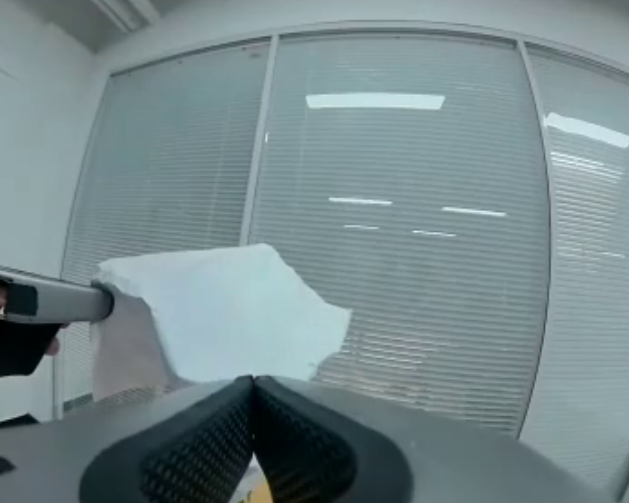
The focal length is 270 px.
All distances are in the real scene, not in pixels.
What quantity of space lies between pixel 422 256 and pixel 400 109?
576mm

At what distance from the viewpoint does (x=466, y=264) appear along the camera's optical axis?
0.926 meters

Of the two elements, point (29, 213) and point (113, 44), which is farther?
point (113, 44)

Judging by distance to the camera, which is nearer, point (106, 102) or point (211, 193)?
point (211, 193)

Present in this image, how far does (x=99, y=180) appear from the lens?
1161mm

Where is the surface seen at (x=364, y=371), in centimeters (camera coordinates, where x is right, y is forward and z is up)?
(18.0, 91.9, -40.6)

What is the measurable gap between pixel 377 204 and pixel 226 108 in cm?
79.4

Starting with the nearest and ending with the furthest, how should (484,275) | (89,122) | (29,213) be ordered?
1. (484,275)
2. (29,213)
3. (89,122)

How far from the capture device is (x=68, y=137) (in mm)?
1227

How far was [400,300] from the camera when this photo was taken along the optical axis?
93.9cm

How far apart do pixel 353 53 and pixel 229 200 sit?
0.866 metres

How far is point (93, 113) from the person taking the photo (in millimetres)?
1222

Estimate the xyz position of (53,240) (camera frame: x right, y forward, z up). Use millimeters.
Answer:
(-1493, 1141, 48)

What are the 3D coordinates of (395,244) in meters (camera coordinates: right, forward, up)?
(0.281, 0.965, 0.024)

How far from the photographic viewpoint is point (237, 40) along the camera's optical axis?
1143 mm

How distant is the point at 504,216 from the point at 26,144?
2.366 m

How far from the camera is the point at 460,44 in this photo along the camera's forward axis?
103.4 centimetres

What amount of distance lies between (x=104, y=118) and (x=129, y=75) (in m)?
0.322

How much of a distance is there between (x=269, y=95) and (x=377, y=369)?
3.833 feet

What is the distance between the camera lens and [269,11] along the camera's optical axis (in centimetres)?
116.3

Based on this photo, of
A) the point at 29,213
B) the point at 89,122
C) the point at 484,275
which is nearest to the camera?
the point at 484,275

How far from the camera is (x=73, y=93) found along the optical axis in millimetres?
1203

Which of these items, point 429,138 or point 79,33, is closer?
point 429,138
